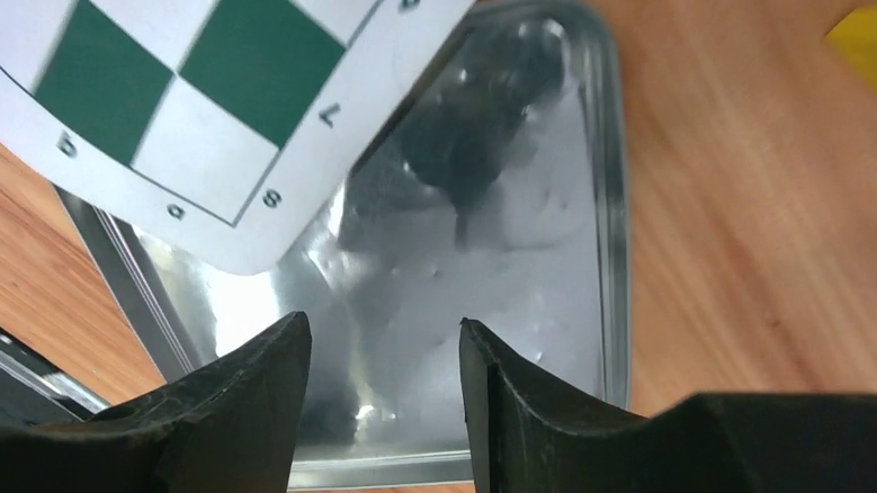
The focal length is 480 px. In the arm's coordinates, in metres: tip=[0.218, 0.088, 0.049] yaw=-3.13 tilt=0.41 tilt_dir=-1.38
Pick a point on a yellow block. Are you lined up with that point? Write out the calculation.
Yellow block: pixel (855, 36)
Going straight down, the gripper lands at: (393, 272)
Gap right in the picture ≈ 0.126 m
Gap up in the picture ≈ 0.080 m
Picture right, in the arm's axes = (cos(yaw), sin(yaw)) = (cos(-3.13), sin(-3.13)) = (-1.000, -0.012)
Picture up, in the arm's axes = (-sin(yaw), cos(yaw)) = (0.012, -1.000)
Move = gap right × picture right + gap up × picture up = 0.126 × (-1.000, -0.012) + 0.080 × (0.012, -1.000) = (-0.125, -0.082) m
New position = tip + move = (0.218, 0.088) + (-0.125, -0.082) = (0.093, 0.006) m
Length of the move = √((-0.125)² + (-0.082)²) = 0.149 m
Lined up (within 0.02 m)? 0.149 ≥ 0.02, so no
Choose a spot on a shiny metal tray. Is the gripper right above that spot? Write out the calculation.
Shiny metal tray: pixel (471, 227)
Going straight down, the gripper lands at: (393, 272)
Gap right in the picture ≈ 0.027 m
Gap up in the picture ≈ 0.020 m
Picture right, in the arm's axes = (cos(yaw), sin(yaw)) = (cos(-3.13), sin(-3.13)) = (-1.000, -0.012)
Picture up, in the arm's axes = (-sin(yaw), cos(yaw)) = (0.012, -1.000)
Move = gap right × picture right + gap up × picture up = 0.027 × (-1.000, -0.012) + 0.020 × (0.012, -1.000) = (-0.027, -0.020) m
New position = tip + move = (0.218, 0.088) + (-0.027, -0.020) = (0.191, 0.068) m
Length of the move = √((-0.027)² + (-0.020)²) = 0.034 m
Lined up (within 0.02 m)? 0.034 ≥ 0.02, so no
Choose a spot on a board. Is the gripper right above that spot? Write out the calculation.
Board: pixel (198, 109)
Going straight down, the gripper lands at: (393, 272)
Gap right in the picture ≈ -0.058 m
Gap up in the picture ≈ 0.061 m
Picture right, in the arm's axes = (cos(yaw), sin(yaw)) = (cos(-3.13), sin(-3.13)) = (-1.000, -0.012)
Picture up, in the arm's axes = (-sin(yaw), cos(yaw)) = (0.012, -1.000)
Move = gap right × picture right + gap up × picture up = -0.058 × (-1.000, -0.012) + 0.061 × (0.012, -1.000) = (0.059, -0.060) m
New position = tip + move = (0.218, 0.088) + (0.059, -0.060) = (0.277, 0.028) m
Length of the move = √(0.059² + (-0.060)²) = 0.084 m
Lined up (within 0.02 m)? 0.084 ≥ 0.02, so no
